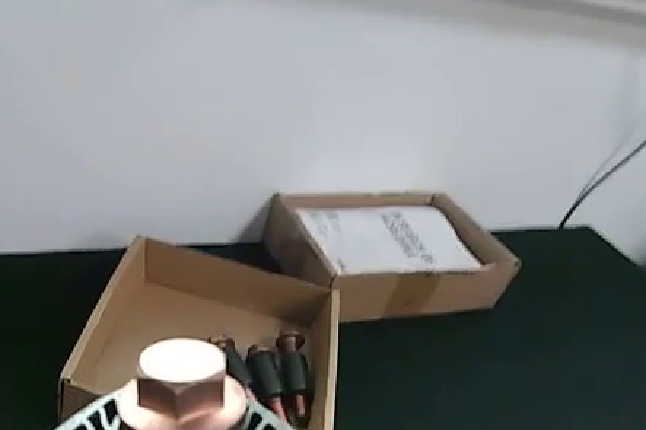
Looking at this picture, how long is the cardboard box located at x=371, y=296 (centimeters)? 21.0cm, roughly.
Based on this photo, what's the distance between the cardboard box located at x=371, y=296 and the copper bolt located at x=183, y=403 (centimeters)? Straight line: 41.9cm.
